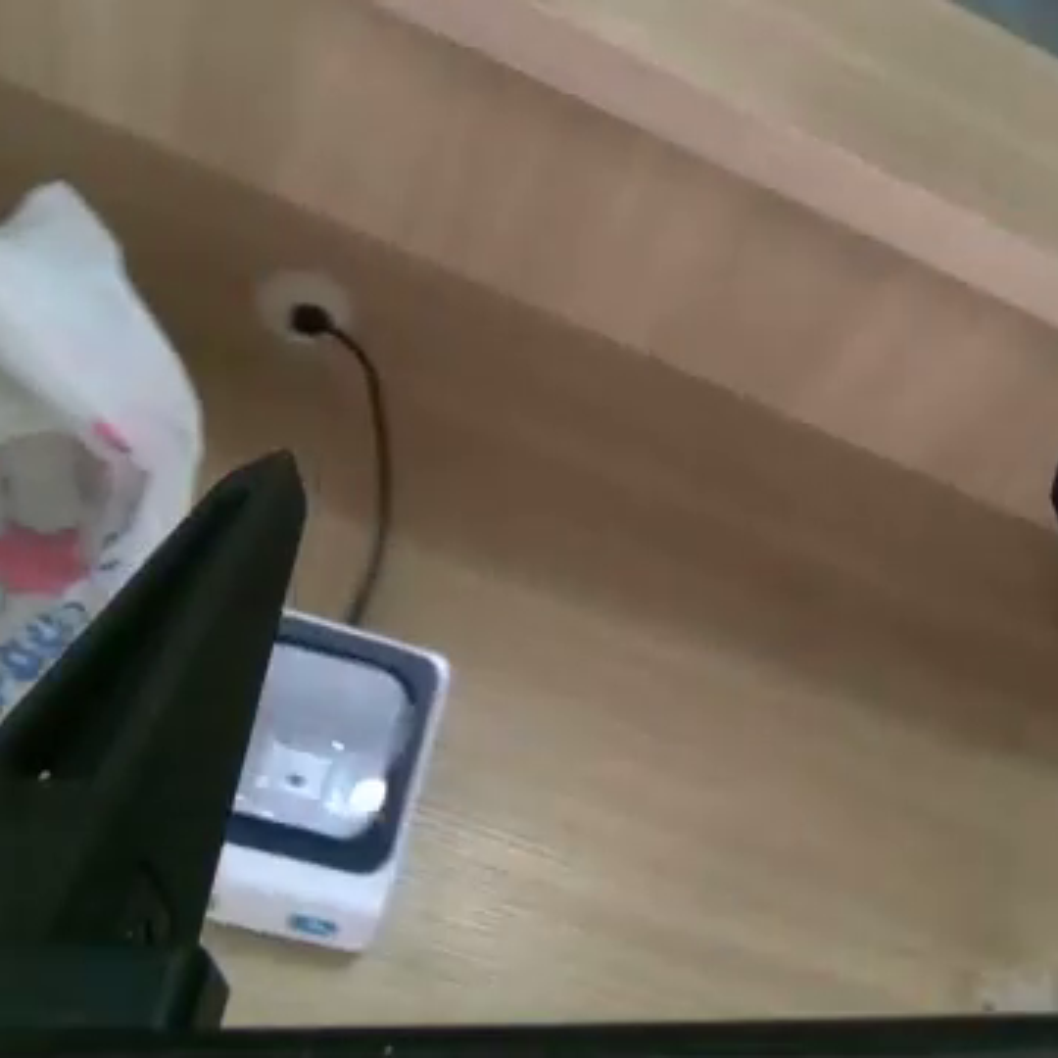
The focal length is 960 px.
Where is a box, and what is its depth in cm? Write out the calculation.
Position in the image: (351, 706)
Opposite edges: (289, 935), (370, 637)
Size in the image = √((370 − 289)² + (935 − 637)²) = 309 px
True size ≈ 12.4 cm
Distance = focal length × true size ÷ size in the image = 960 × 12.4 ÷ 309 = 38.5 cm
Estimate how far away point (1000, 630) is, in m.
0.669
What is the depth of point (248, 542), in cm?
10.4
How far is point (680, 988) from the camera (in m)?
0.458
